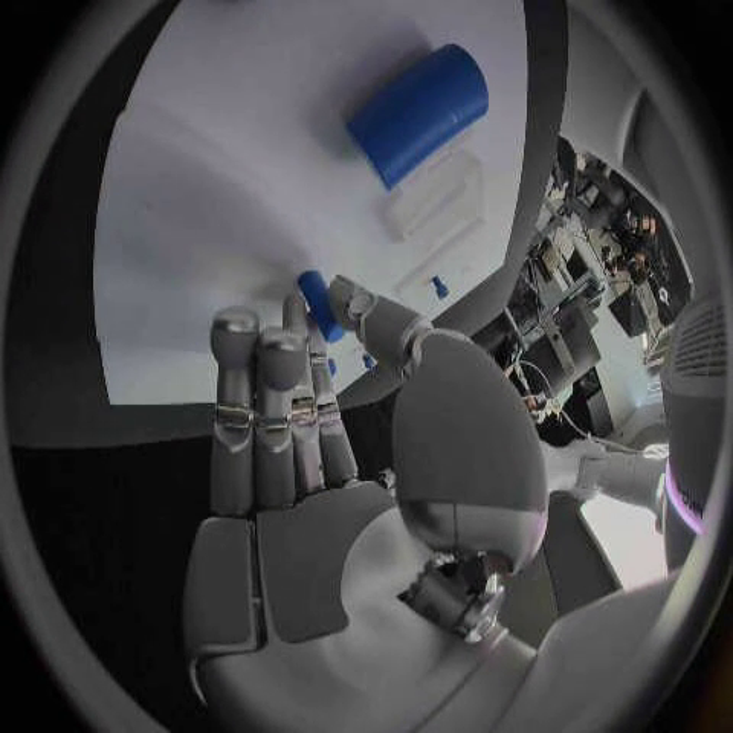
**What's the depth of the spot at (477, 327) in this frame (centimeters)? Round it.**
Roughly 61 cm.

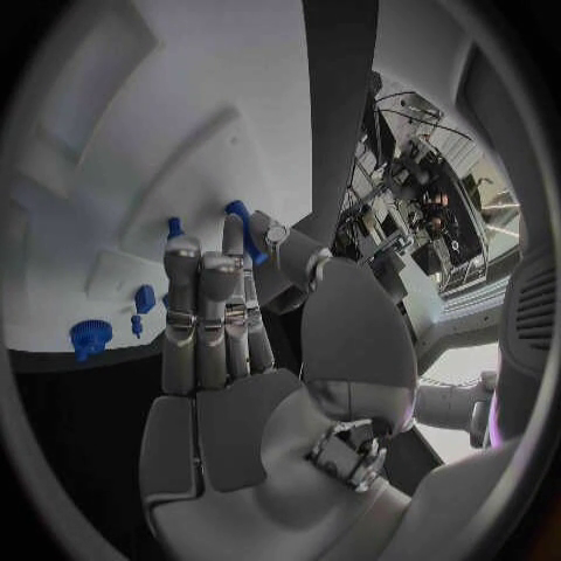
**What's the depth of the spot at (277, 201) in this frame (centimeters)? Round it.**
Roughly 16 cm.

